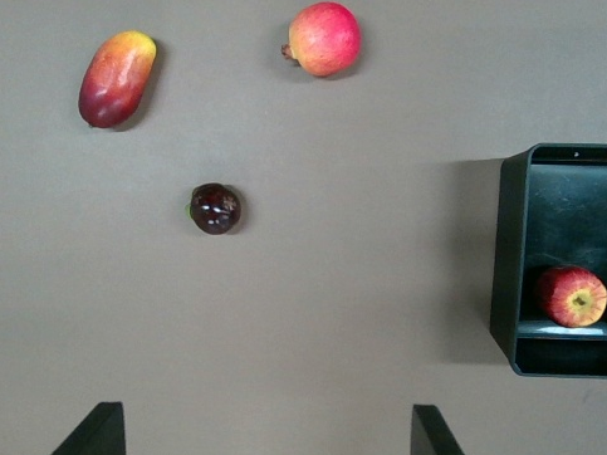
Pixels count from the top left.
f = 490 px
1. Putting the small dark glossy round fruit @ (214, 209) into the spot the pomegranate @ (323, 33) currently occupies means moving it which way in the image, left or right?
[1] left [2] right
[2] right
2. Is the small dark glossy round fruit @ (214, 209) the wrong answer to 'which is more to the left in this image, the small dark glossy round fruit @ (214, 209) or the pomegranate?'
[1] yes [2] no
[2] no
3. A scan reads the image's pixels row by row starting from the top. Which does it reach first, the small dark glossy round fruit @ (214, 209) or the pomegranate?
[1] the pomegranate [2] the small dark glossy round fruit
[1] the pomegranate
